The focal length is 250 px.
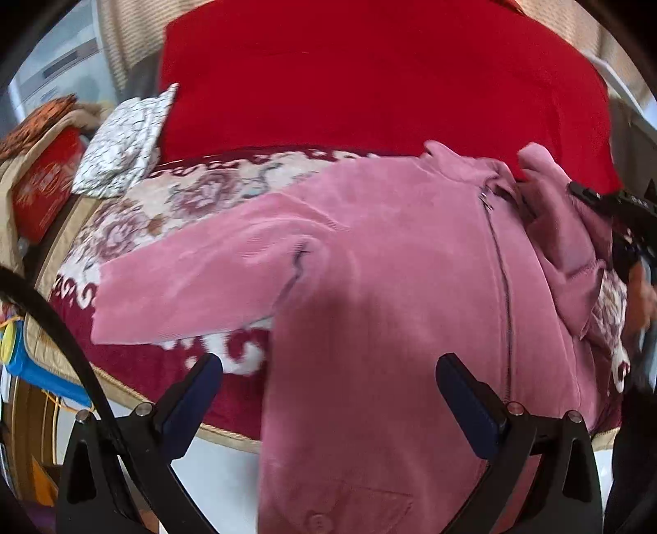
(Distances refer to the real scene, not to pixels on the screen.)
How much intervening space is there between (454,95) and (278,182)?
16.51 inches

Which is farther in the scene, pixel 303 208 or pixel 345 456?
pixel 303 208

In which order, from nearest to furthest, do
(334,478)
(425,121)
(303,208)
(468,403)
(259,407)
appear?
(468,403) < (334,478) < (259,407) < (303,208) < (425,121)

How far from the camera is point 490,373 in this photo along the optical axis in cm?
17.6

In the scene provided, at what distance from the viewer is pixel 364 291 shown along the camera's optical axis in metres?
0.231

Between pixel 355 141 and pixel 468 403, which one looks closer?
pixel 468 403

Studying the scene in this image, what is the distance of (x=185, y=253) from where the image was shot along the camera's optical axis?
0.836 feet

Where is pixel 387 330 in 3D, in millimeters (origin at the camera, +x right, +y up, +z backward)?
(53, -43, -210)

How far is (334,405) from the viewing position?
7.22 inches

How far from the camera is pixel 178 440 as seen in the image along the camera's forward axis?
60 millimetres

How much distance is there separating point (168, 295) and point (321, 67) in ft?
1.740

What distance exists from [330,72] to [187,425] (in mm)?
599

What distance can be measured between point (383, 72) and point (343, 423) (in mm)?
598

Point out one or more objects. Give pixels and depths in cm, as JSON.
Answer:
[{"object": "pink corduroy zip jacket", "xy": [390, 267], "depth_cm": 24.6}]

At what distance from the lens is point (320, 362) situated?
0.656 feet

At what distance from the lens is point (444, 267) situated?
237 mm

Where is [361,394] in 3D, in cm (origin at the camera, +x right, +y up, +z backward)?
(2.8, -9.2, -18.6)

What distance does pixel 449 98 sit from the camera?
37.3 centimetres
